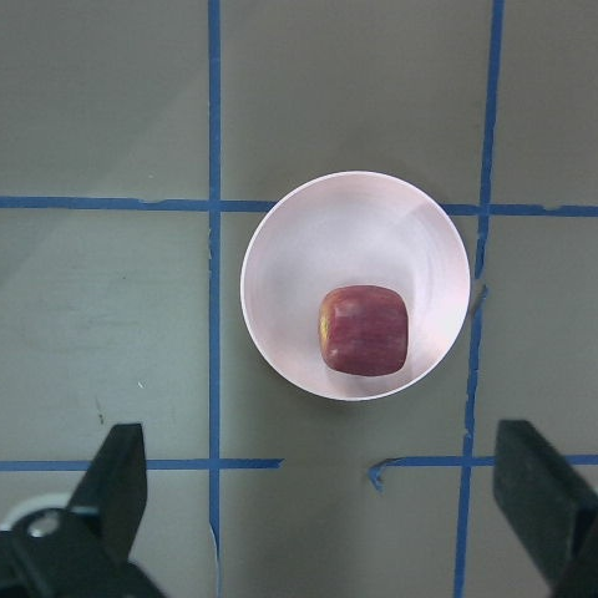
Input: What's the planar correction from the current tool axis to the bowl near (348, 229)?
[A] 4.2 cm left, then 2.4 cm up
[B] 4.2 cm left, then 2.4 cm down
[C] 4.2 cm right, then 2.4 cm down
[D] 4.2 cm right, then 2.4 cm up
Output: D
